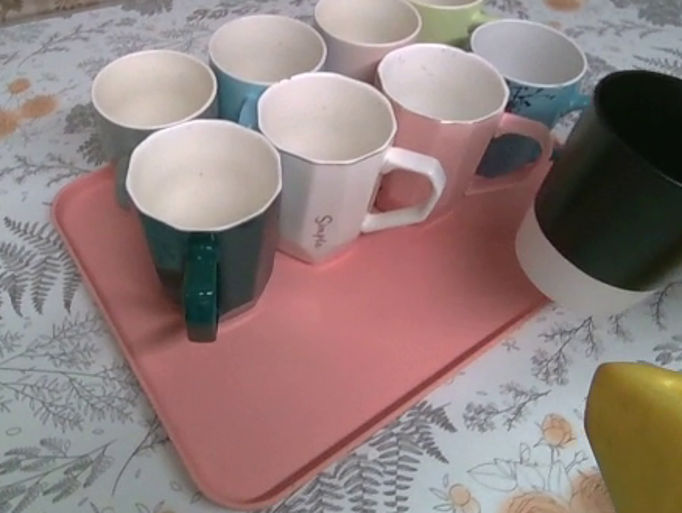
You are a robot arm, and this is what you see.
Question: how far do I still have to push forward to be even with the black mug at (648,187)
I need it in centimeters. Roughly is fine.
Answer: 16 cm

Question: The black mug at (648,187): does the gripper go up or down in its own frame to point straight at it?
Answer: down

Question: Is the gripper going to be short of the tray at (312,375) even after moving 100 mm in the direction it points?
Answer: yep

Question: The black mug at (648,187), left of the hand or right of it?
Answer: right

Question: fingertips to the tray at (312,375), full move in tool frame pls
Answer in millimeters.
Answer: right by 22 mm / down by 195 mm / forward by 204 mm

